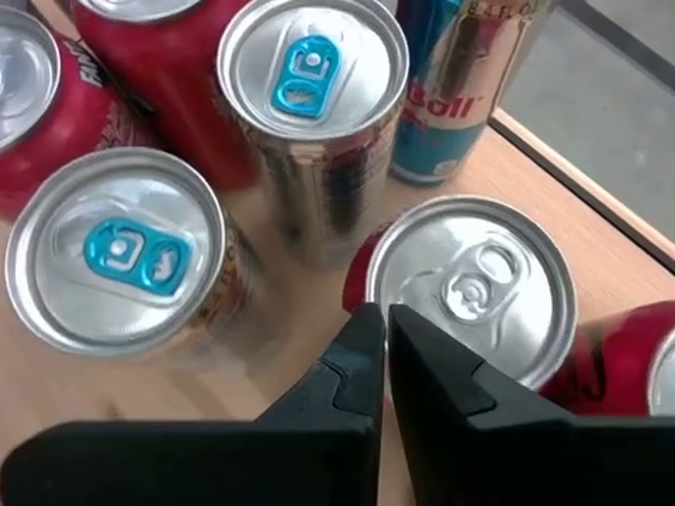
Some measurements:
Q1. Going by depth from the camera, is pixel column 35, row 342 the nearer one relative to pixel column 322, row 387? Answer yes or no.
A1. no

Q2. Estimate the distance from the camera to pixel column 449, row 345. Answer in cm.
A2. approx. 8 cm

Q3. Calculate the distance from pixel column 66, row 347 to pixel column 596, row 99. Answer in cm.
A3. approx. 155 cm

Q4. Depth reading at pixel column 549, row 104 (cm)?
A4. approx. 131 cm

Q5. Tell me how far it is between pixel column 293, row 73 and pixel column 549, row 104. Answer in cm.
A5. approx. 141 cm

Q6. From pixel column 35, row 342, how far is pixel column 449, row 345 (cm)?
A6. approx. 29 cm

